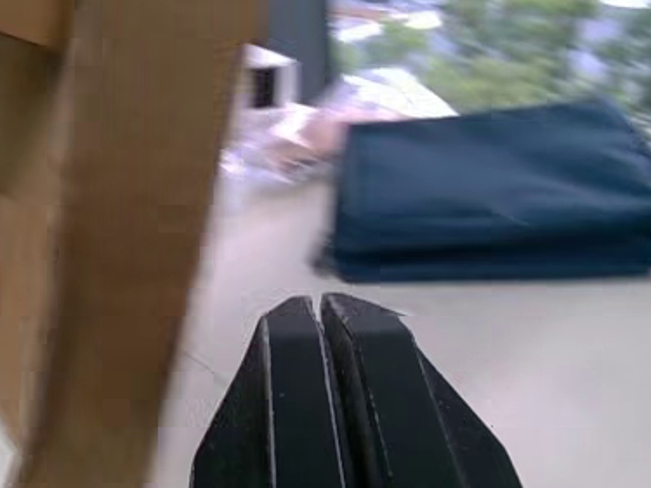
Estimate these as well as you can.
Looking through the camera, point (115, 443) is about 8.6 cm away.
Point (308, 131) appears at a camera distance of 64.6 cm.
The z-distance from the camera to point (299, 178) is 63.5 cm.
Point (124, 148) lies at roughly 7.9 cm from the camera.
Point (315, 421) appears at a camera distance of 6.6 cm.
